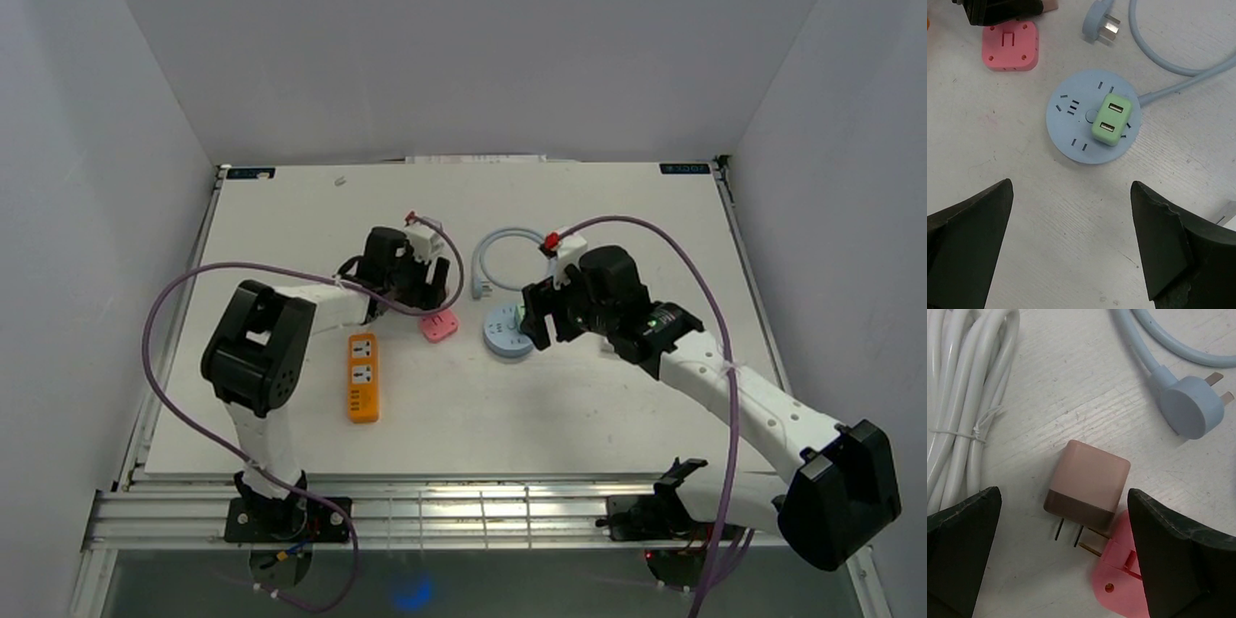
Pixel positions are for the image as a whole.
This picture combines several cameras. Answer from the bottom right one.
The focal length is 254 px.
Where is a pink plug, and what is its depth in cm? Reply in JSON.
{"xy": [1086, 486], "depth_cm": 14.4}
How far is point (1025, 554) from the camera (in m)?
0.168
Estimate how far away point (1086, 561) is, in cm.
17.1
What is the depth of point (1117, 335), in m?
0.172
